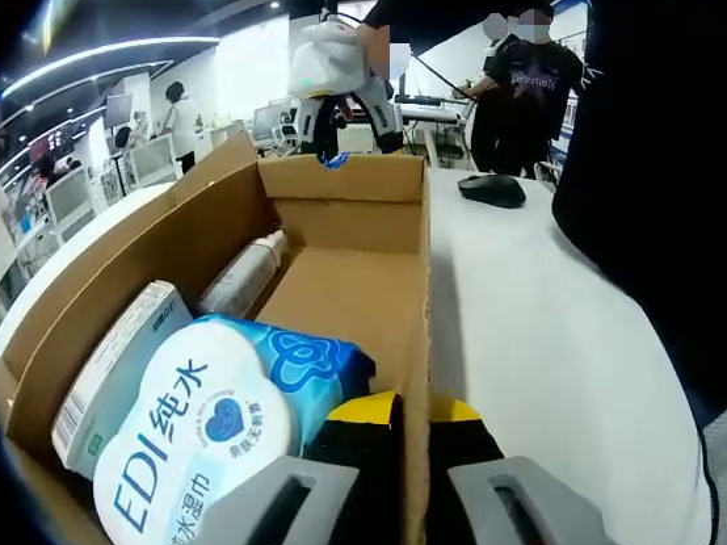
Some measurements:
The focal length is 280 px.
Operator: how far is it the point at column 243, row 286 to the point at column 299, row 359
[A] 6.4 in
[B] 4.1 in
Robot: [B]
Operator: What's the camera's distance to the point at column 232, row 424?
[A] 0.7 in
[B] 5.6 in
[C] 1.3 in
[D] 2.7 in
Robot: [D]
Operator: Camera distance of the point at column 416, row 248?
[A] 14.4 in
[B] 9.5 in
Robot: [B]
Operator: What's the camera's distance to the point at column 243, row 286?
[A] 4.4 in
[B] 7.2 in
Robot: [B]
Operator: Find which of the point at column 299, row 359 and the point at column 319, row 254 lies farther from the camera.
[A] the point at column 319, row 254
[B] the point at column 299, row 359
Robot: [A]
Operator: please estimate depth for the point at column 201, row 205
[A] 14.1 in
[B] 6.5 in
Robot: [B]
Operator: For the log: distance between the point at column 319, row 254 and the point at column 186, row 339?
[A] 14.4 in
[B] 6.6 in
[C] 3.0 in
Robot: [B]
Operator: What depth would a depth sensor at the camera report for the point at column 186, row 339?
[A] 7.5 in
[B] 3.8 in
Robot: [B]
